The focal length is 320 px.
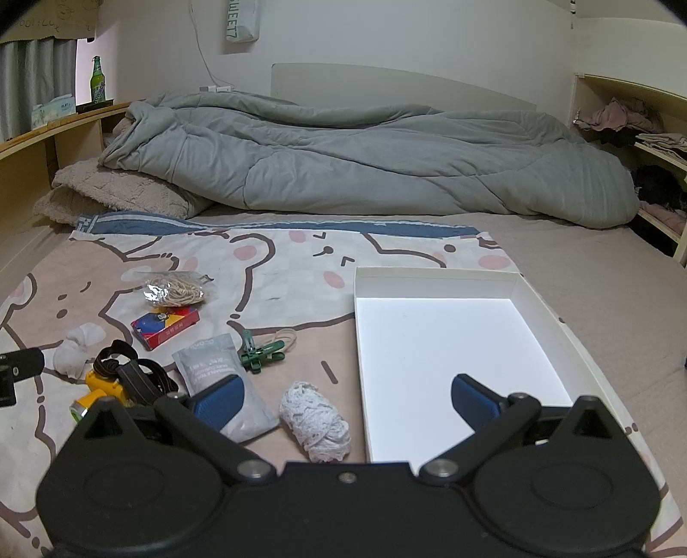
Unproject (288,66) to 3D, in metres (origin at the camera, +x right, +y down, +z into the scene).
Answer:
(-0.240, -0.890, 0.974)

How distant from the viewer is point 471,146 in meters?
0.824

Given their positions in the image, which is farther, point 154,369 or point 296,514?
point 154,369

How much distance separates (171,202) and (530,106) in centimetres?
147.9

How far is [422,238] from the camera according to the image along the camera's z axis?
0.624 meters

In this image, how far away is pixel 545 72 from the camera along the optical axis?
0.991 meters

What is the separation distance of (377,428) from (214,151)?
0.721 meters

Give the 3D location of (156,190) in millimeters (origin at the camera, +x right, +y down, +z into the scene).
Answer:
(-467, -257, 632)

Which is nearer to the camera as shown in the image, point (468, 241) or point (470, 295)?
point (470, 295)

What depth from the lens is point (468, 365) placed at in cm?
36.7

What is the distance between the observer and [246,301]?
452 millimetres

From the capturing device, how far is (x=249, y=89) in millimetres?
1017

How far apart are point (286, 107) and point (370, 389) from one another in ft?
3.028

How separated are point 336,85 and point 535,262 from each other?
0.963 metres

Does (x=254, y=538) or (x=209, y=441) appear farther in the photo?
(x=209, y=441)

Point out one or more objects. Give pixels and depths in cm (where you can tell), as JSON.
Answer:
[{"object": "green clip", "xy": [259, 353], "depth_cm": 34.1}, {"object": "rumpled grey duvet", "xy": [365, 163], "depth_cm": 76.4}, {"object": "empty white box", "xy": [446, 343], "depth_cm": 40.0}, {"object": "grey pouch", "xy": [219, 368]}, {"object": "white lace roll", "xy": [315, 422]}]

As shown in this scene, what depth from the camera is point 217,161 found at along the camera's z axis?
67.5 cm

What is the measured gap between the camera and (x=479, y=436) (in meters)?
0.065
